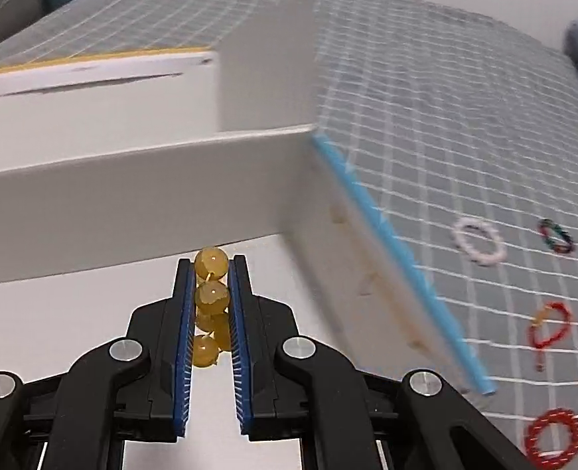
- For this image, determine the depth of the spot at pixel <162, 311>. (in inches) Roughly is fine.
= 4
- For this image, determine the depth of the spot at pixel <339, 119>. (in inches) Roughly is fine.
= 24
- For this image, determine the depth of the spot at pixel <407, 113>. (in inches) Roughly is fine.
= 26
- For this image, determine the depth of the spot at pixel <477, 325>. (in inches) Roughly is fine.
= 14
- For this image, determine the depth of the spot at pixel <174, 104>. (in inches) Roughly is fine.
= 19
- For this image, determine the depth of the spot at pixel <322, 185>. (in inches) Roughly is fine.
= 12
